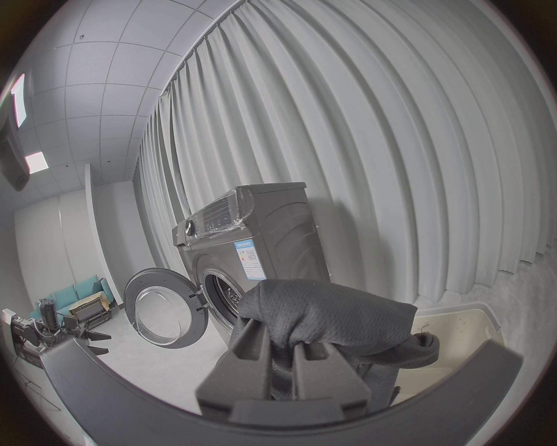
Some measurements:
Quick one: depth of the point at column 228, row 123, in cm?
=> 96.3 centimeters.
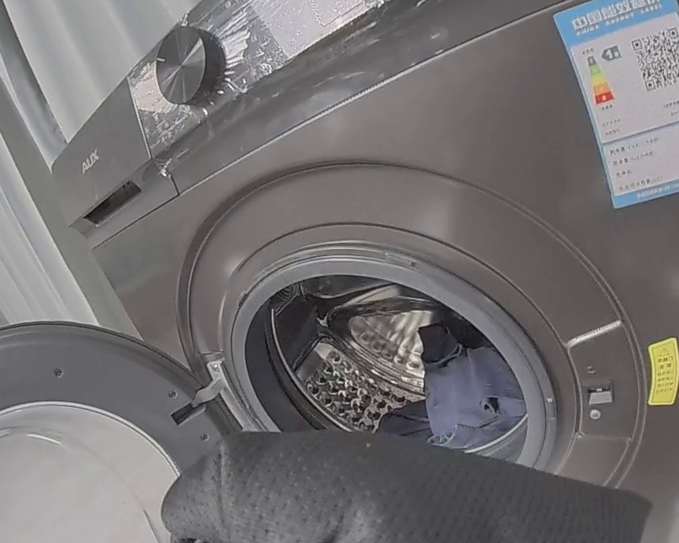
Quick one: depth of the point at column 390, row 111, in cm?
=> 24.2 centimeters.
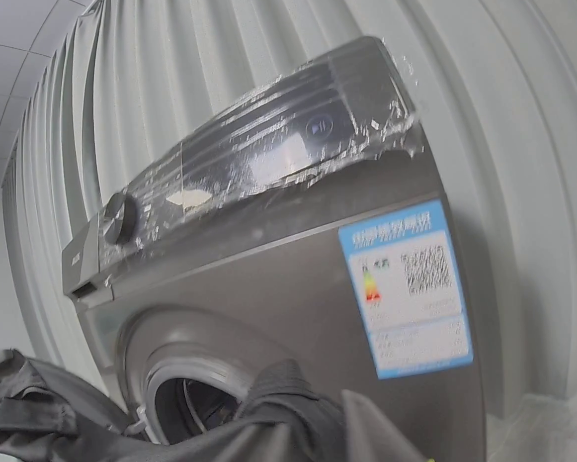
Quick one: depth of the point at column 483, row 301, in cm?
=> 56.6 centimeters.
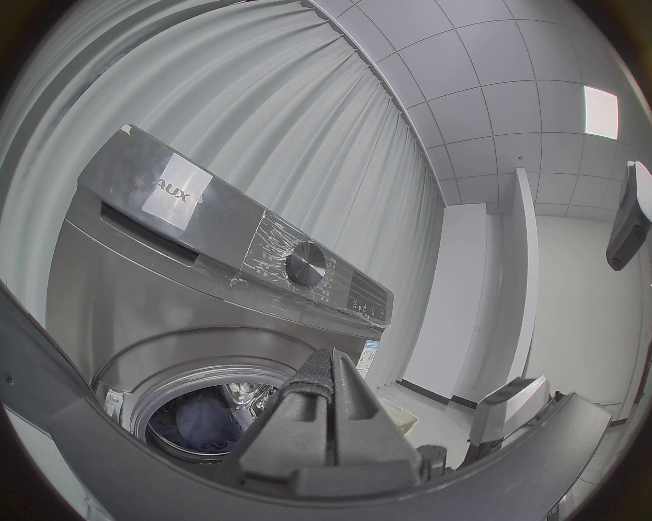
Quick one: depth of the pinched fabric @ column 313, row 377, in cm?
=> 5.9 centimeters.
